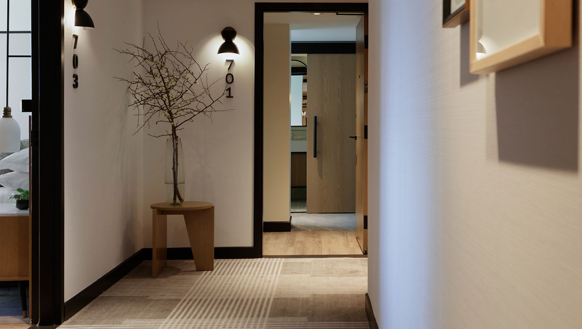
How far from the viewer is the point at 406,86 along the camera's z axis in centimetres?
174

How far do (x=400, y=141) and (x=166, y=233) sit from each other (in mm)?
3081

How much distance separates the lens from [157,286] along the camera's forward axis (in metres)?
3.88

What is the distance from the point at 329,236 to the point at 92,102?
3090 millimetres

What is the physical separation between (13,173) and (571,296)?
374cm

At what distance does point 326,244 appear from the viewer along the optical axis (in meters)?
5.38

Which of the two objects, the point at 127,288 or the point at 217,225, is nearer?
the point at 127,288

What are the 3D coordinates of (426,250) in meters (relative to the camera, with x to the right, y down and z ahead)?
(0.35, 0.22, 1.37)

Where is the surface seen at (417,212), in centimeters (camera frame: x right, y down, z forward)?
(36, 14, 151)

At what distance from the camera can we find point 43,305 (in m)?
3.02

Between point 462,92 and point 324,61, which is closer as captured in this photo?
point 462,92

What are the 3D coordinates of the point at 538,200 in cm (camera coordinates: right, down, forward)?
(31, 5, 67)

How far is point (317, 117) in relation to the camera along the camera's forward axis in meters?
7.26

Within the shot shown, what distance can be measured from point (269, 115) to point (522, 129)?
549cm

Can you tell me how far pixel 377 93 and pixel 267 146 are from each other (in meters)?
3.50

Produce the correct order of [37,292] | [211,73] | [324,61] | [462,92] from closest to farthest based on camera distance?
[462,92], [37,292], [211,73], [324,61]

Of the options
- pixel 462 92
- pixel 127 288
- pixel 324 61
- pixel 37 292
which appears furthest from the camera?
pixel 324 61

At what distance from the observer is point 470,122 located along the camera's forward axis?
3.19 feet

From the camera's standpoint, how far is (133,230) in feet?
14.8

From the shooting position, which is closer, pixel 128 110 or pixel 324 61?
pixel 128 110

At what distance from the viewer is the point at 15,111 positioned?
183 inches

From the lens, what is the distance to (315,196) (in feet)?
24.3

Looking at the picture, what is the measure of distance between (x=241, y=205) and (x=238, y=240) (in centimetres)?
32
